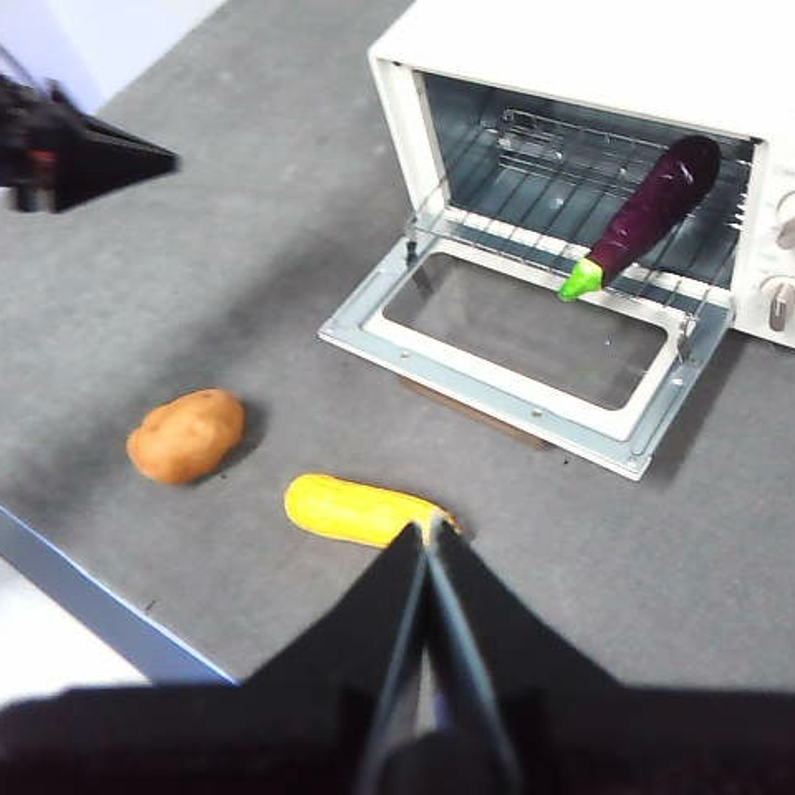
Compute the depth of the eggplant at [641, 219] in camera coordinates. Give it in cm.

53.3cm, roughly.

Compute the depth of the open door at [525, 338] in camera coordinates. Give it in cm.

64.0cm, roughly.

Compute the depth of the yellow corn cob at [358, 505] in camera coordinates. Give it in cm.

53.3cm, roughly.

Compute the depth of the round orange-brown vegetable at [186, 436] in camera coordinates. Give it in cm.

58.4cm, roughly.

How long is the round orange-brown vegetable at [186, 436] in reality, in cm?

I'd put the round orange-brown vegetable at [186, 436] at 9.5cm.

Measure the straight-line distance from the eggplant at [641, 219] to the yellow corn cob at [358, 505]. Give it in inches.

My estimate is 11.3in.

